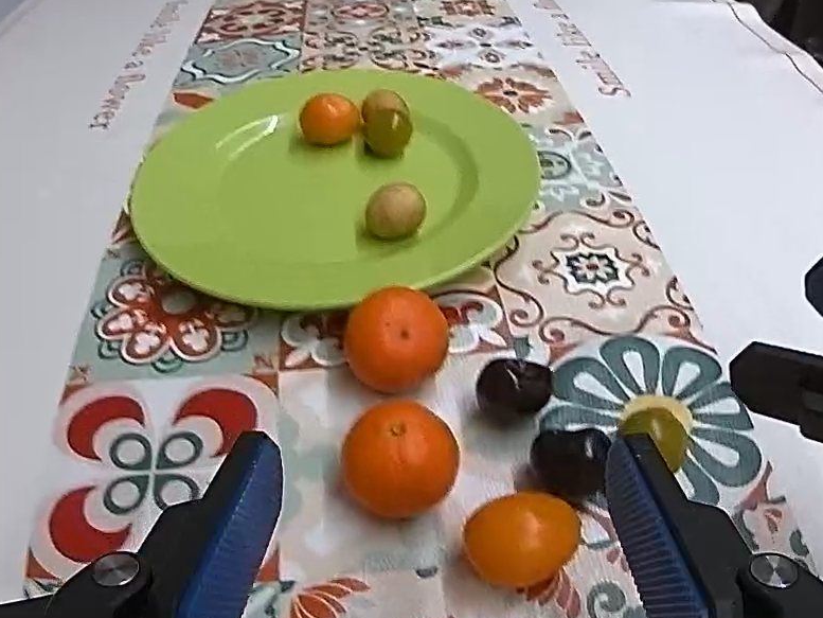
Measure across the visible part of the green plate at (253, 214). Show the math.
Actual size ≈ 21.3 cm
Opposite edges: (129, 209), (538, 168)
Size in pixels = √((538 − 129)² + (209 − 168)²) = 411 px
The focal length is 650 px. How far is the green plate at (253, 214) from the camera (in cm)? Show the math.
Depth = focal length × actual size ÷ size in pixels = 650 × 21.3 ÷ 411 = 33.7 cm
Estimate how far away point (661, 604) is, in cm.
8.3
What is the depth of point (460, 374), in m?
0.262
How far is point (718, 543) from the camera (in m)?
0.082
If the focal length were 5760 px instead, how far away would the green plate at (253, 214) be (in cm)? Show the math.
Depth = focal length × actual size ÷ size in pixels = 5760 × 21.3 ÷ 411 = 298.5 cm
